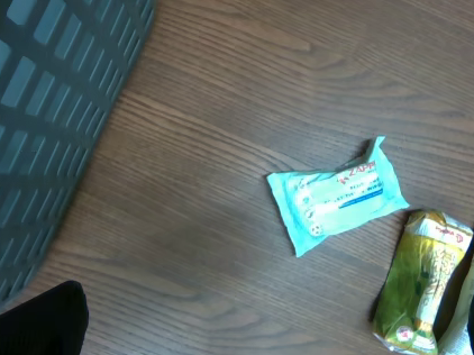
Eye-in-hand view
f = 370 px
- Straight-line distance, gripper fingertips to the grey slatted basket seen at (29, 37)? Report lengths in inches.
= 6.9
- How far is the teal packet from me, looking through this camera? Report lengths in inches.
= 13.7
